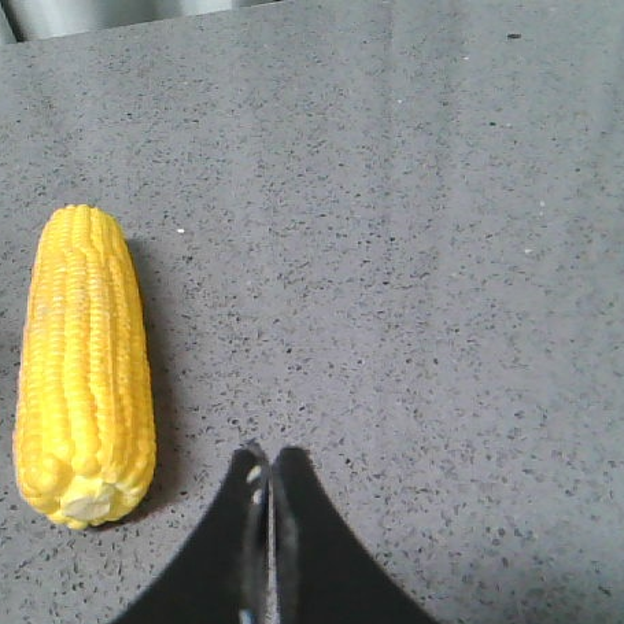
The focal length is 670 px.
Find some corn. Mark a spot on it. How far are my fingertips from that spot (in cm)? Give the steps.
Where the fingertips would meet: at (271, 496), depth ≈ 11.7 cm
Corn: at (84, 442), depth ≈ 22.8 cm
Ahead = object depth − fingertip depth = 22.8 − 11.7 = 11.1 cm
Right of the fingertips ≈ -6.3 cm
Down from the fingertips ≈ 1.1 cm
Straight-line distance = √(ahead² + right² + down²) = √(11.1² + (-6.3)² + 1.1²) = 12.8 cm
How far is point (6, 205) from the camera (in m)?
0.40
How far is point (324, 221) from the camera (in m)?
0.36
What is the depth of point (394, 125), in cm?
41.0
